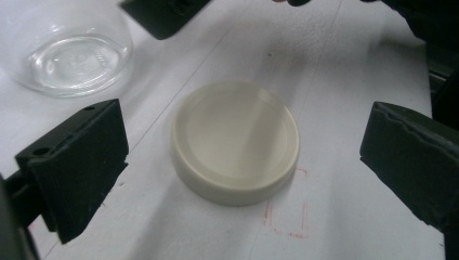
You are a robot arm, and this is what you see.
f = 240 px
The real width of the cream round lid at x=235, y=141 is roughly 7.6cm.
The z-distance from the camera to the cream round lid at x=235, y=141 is 14.0cm.
